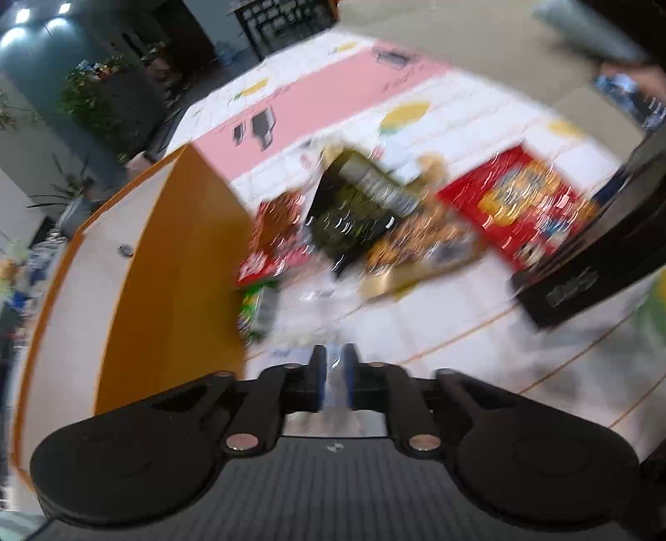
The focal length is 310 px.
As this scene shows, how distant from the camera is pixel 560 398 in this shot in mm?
136

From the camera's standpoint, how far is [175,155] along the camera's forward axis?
23.9cm

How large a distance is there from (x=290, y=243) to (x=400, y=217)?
0.089m

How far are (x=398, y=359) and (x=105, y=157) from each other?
324.3 cm

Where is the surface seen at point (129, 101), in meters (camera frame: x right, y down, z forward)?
(-2.159, -1.880, 2.319)

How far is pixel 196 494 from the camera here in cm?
4.3

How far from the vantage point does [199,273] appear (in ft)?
0.655

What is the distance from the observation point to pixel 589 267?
0.076 m

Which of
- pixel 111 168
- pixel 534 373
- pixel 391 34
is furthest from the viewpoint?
pixel 111 168

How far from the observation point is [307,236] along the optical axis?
0.798 feet

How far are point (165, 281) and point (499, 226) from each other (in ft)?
0.709

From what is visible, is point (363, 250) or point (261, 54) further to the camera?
point (261, 54)

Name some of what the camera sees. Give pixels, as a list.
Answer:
- clear packet (333, 383)

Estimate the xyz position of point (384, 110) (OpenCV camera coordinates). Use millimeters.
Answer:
(64, -220, 355)

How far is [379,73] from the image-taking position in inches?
17.05

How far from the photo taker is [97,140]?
2.106 meters

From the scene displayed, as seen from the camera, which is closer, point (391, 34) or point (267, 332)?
point (267, 332)

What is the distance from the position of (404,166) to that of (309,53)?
0.695 m
